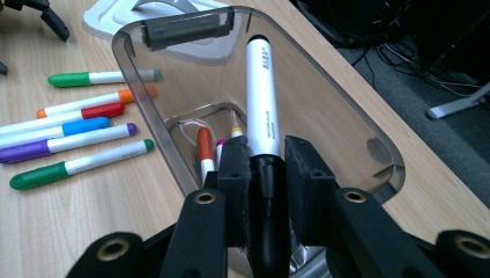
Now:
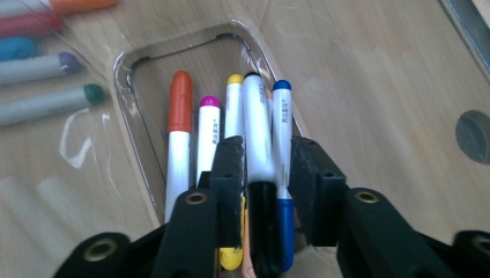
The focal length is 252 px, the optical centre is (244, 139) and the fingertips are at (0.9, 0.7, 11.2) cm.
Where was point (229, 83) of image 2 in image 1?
[233, 131]
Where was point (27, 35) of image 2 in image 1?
[105, 115]
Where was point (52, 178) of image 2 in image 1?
[123, 200]
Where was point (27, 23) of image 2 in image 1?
[104, 109]
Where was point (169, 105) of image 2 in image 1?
[197, 147]
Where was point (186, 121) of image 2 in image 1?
[210, 153]
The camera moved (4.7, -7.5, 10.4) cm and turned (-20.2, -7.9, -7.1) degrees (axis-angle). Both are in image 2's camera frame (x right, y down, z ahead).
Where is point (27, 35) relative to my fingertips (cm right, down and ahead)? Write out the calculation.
Match in image 1: (105, 115)
Lens distortion: small
Without the rotation = (105, 115) rotated by (20.2, 7.9, 7.1) degrees = (145, 7)
Disparity in x = 145 − 27 = 118 px
Pixels from centre = 145 − 244 = -99 px
Depth = (focal length × move right − pixels from centre × move ahead) ÷ disparity = (252 × 4.7 − (-99) × 10.4) ÷ 118 = (1184.4 − (-1029.6)) ÷ 118 = 2214 ÷ 118 = 18.8 cm
Right of the camera ≈ -16.4 cm
Down from the camera ≈ -7.8 cm
From the fingertips = (right, down, depth) − fingertips = (-16.4, -7.8, 18.8) − (0.9, 0.7, 11.2) = (-17.3, -8.5, 7.6) cm
If I closed now, would that point be between the fingertips? no
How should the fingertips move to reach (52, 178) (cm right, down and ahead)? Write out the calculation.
Match in image 1: (123, 200)
Lens distortion: small
Without the rotation = (123, 200) rotated by (20.2, 7.9, 7.1) degrees = (164, 97)
Disparity in x = 164 − 52 = 112 px
Pixels from centre = 164 − 244 = -80 px
Depth = (focal length × move right − pixels from centre × move ahead) ÷ disparity = (252 × 4.7 − (-80) × 10.4) ÷ 112 = (1184.4 − (-832)) ÷ 112 = 2016.4 ÷ 112 = 18.0 cm
Right of the camera ≈ -13.9 cm
Down from the camera ≈ 2.8 cm
From the fingertips = (right, down, depth) − fingertips = (-13.9, 2.8, 18.0) − (0.9, 0.7, 11.2) = (-14.8, 2.1, 6.8) cm
If I closed now, would that point be between the fingertips? no
